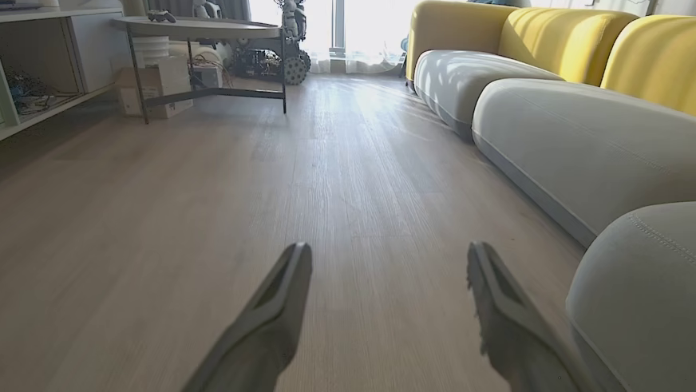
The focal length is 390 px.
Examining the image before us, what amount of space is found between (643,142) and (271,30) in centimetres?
170.0

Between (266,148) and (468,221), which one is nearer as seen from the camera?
(468,221)

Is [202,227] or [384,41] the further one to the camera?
[384,41]

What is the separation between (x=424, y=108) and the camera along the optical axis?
2.45 meters

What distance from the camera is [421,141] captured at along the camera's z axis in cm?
186.5

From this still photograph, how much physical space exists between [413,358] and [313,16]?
3.47m

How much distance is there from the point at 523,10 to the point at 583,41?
2.867 feet

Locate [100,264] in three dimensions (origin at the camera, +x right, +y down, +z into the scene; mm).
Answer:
(-570, 160, 972)

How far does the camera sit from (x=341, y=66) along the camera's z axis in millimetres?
3544

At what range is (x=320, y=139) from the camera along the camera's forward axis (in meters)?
1.85

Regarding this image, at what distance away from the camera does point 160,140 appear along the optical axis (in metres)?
1.77

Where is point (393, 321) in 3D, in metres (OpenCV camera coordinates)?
(0.093, 0.260, 0.800)

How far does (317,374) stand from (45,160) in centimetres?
143.4

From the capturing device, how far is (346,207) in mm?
1249

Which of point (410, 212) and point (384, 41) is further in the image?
point (384, 41)

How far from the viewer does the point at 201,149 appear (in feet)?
5.52

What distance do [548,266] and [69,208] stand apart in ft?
4.44

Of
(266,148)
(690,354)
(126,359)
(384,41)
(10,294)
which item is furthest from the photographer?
(384,41)

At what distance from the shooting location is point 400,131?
6.565 ft

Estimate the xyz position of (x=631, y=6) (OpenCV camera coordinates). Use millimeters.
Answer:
(1433, -970, 1812)

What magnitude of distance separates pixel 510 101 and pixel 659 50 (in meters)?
0.60

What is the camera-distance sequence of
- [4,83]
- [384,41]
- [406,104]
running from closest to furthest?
1. [4,83]
2. [406,104]
3. [384,41]

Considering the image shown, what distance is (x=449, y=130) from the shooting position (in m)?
2.05
